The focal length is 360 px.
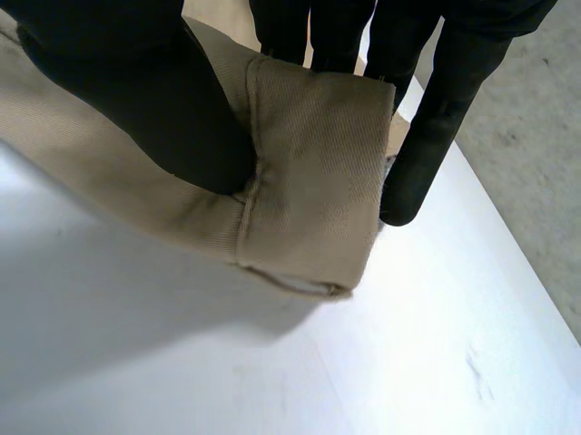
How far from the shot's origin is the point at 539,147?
1.835 feet

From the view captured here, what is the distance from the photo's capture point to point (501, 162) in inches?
23.49

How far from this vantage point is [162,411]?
0.423 ft

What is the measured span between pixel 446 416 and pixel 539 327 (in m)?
0.306

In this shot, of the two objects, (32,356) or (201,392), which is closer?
(32,356)

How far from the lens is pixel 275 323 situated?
0.593ft

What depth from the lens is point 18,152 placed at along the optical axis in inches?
5.39

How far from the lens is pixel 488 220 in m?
0.532

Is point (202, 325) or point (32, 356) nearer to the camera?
point (32, 356)

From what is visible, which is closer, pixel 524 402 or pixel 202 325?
pixel 202 325

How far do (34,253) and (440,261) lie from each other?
1.056 feet

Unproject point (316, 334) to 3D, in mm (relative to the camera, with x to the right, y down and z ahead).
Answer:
(16, 66, 195)

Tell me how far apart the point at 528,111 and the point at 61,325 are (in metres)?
0.669

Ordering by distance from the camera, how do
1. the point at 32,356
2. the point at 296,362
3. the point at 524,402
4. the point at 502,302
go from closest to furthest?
the point at 32,356 → the point at 296,362 → the point at 524,402 → the point at 502,302

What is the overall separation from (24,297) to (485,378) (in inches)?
12.78

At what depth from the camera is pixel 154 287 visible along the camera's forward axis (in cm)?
14.8

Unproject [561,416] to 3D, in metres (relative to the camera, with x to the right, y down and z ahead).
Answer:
(0.280, 0.207, 0.363)

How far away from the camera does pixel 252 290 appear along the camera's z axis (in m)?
0.181

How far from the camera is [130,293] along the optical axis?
14.0cm

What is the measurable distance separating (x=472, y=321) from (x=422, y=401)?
133 millimetres

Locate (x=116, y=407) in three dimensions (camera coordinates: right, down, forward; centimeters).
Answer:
(-5.8, 6.6, 12.1)

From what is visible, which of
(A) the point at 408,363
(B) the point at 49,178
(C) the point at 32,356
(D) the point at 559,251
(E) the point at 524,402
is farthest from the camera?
(D) the point at 559,251

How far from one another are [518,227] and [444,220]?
0.935ft
